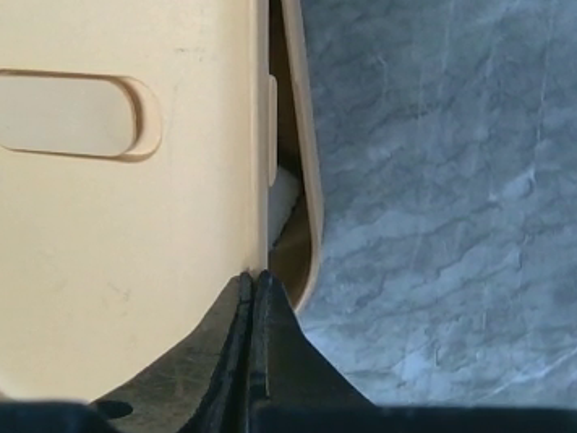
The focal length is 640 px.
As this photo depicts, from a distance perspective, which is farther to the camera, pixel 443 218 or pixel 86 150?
pixel 443 218

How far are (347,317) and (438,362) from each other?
0.039 metres

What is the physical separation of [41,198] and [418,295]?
0.139 m

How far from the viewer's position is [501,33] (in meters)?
0.204

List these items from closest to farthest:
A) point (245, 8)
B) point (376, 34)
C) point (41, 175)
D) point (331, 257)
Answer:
point (245, 8)
point (41, 175)
point (376, 34)
point (331, 257)

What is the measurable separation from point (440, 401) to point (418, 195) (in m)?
0.083

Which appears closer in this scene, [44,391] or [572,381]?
[44,391]

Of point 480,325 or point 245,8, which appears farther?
point 480,325

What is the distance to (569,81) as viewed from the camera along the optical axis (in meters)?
0.206

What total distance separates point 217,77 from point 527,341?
0.537ft

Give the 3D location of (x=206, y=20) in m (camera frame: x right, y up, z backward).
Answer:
(-0.016, 0.039, -0.127)

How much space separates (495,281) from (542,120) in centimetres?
5.9

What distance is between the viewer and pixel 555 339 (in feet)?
0.767

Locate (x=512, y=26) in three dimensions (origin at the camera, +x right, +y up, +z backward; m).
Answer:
(0.071, 0.060, -0.203)

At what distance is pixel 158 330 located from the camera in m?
0.162

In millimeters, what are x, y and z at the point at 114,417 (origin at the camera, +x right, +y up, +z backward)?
(-19, -22, -70)

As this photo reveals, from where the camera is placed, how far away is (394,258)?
231 millimetres

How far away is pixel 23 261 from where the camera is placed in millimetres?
161

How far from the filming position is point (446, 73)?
0.210 meters

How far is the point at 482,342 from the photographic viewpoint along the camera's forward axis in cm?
23.7

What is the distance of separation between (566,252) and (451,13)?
9.1 cm

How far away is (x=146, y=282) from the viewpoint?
0.156m

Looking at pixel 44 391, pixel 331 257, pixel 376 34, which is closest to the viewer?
pixel 44 391
